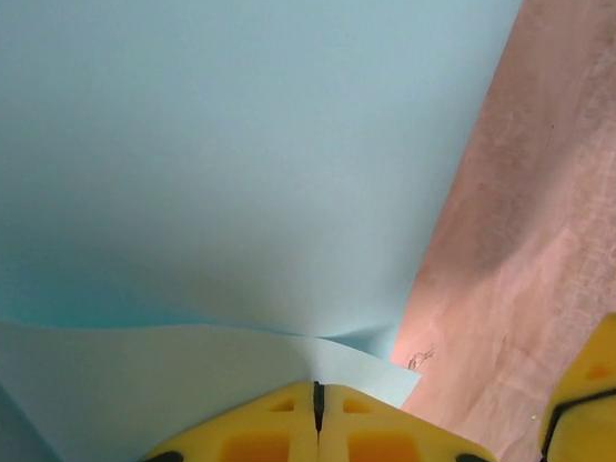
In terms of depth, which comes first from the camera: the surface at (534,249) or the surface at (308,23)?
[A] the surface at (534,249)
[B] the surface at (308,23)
B

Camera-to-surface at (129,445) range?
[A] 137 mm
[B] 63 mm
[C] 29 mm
B

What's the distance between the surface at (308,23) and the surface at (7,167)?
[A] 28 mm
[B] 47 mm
B

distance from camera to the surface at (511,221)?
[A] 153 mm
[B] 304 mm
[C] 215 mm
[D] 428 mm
A

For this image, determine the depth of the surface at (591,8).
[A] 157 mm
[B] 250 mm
A

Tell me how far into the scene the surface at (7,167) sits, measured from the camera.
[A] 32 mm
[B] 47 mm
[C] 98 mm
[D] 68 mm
B

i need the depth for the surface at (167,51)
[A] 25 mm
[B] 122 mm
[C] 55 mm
C

